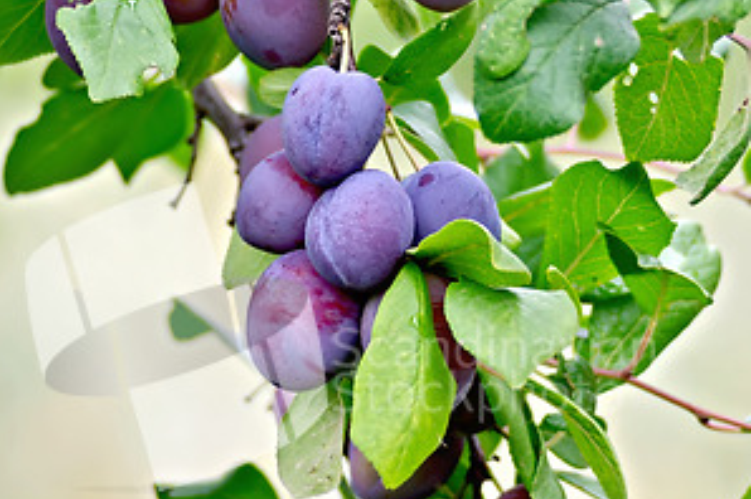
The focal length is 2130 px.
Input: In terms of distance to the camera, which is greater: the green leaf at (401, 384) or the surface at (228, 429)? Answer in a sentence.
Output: For the green leaf at (401, 384) versus the surface at (228, 429), the deeper object is the surface at (228, 429).
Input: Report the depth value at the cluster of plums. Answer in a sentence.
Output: In camera coordinates, the cluster of plums has a depth of 65.1 cm.
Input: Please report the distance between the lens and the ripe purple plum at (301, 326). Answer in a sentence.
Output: The ripe purple plum at (301, 326) sits 62.9 cm from the camera.
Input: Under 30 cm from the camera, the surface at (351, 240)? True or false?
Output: False.
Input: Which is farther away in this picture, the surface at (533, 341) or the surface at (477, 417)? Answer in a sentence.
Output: Of the surface at (533, 341) and the surface at (477, 417), the one sitting further away is the surface at (477, 417).
